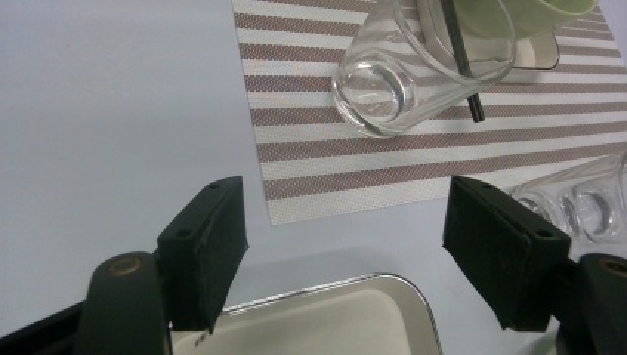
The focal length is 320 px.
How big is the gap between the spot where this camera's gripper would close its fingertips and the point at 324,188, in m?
0.084

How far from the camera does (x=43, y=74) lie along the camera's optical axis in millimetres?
158

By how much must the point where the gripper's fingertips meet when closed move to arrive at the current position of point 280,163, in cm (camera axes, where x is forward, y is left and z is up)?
(7.8, 3.0, 1.5)

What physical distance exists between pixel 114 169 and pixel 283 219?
3.54 inches

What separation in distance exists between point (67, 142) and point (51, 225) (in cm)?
4.0

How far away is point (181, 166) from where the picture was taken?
6.70 inches

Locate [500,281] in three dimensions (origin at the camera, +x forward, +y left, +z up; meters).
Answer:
(0.077, -0.046, -0.025)

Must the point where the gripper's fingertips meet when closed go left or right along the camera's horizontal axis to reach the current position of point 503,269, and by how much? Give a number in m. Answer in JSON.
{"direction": "right", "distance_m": 0.035}

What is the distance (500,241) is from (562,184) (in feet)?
0.673

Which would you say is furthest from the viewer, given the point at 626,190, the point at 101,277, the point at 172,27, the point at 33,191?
the point at 626,190

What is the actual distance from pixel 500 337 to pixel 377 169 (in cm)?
14.2

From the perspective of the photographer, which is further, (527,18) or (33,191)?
(527,18)

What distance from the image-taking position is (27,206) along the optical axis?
14.2cm

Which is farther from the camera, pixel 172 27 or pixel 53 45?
pixel 172 27

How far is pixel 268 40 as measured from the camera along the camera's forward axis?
8.25 inches

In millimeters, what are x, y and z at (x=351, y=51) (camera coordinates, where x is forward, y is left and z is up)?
(191, -23, 75)

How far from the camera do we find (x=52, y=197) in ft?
0.480

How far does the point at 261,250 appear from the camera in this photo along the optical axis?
174 millimetres

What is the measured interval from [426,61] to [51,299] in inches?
7.54

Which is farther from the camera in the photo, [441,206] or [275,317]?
[441,206]

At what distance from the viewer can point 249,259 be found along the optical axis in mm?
170

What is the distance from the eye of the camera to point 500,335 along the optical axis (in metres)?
0.216

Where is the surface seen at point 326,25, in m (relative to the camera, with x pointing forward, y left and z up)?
(0.230, -0.010, 0.109)

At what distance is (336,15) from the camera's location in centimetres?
23.6

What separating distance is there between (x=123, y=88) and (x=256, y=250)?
0.113m

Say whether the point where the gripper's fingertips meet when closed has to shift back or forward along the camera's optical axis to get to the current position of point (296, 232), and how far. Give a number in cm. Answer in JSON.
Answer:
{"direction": "forward", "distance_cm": 7.1}

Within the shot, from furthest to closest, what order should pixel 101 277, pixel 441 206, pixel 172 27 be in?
pixel 441 206 > pixel 172 27 > pixel 101 277
